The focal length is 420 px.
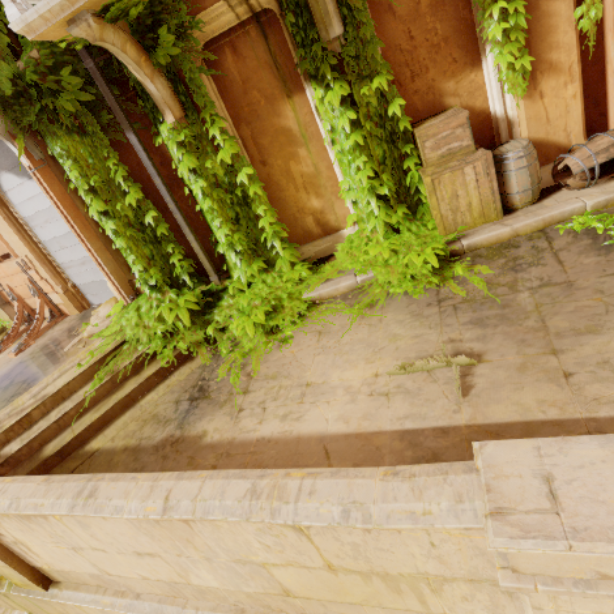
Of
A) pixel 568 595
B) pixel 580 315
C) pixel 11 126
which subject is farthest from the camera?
pixel 11 126

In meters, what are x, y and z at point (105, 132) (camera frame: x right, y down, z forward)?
(-3.09, -2.66, 6.08)

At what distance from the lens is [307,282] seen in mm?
6715

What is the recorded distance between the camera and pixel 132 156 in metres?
6.46

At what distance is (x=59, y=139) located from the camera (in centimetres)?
589

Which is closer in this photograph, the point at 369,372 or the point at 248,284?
the point at 369,372

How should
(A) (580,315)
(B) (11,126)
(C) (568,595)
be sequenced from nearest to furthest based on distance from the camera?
1. (C) (568,595)
2. (A) (580,315)
3. (B) (11,126)

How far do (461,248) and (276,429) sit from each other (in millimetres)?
3517

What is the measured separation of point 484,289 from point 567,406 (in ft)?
6.15

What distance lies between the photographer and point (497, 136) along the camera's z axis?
6275 mm

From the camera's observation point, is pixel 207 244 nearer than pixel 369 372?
No

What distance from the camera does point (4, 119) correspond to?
5627 mm

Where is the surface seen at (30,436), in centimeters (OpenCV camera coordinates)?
(-401, 188, 569)

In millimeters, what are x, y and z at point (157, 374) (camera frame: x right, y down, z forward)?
(-2340, 1043, 6288)

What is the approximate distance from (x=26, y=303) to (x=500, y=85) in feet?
34.1

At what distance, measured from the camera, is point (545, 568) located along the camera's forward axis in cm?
200

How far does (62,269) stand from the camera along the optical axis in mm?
8398

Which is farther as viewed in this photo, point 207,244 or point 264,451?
point 207,244

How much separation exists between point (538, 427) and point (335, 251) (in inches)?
174

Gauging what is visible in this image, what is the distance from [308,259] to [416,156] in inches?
93.4

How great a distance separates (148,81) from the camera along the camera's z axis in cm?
520

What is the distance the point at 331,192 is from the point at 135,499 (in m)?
5.29

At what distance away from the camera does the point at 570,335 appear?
4.21 metres
